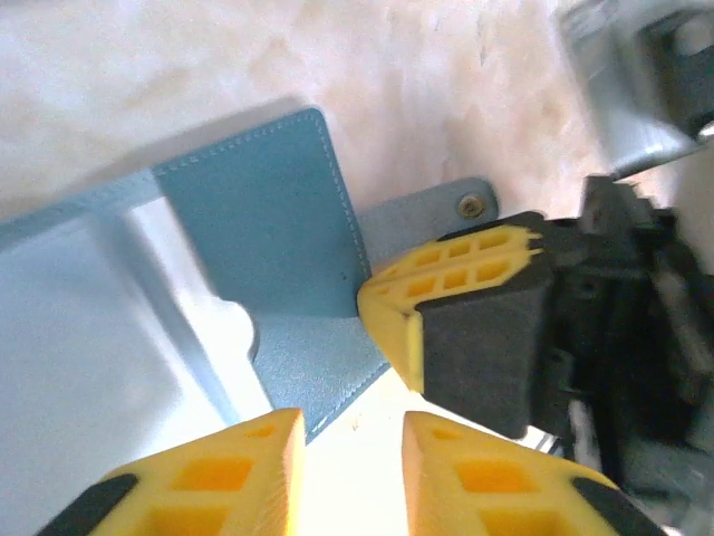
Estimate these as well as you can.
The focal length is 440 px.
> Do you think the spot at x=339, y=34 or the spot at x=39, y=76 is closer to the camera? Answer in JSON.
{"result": "spot at x=39, y=76"}
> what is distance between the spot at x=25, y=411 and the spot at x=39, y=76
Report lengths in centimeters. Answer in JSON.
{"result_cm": 8.0}
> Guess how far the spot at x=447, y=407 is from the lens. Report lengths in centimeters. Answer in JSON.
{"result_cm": 14.3}
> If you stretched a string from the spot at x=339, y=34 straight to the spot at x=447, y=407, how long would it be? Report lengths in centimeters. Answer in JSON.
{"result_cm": 13.6}
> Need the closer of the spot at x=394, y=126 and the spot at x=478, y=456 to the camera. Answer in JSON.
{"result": "spot at x=478, y=456"}
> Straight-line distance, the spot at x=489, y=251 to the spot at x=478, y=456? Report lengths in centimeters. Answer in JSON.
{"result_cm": 8.2}
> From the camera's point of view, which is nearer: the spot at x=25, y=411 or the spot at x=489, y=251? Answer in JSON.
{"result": "spot at x=25, y=411"}
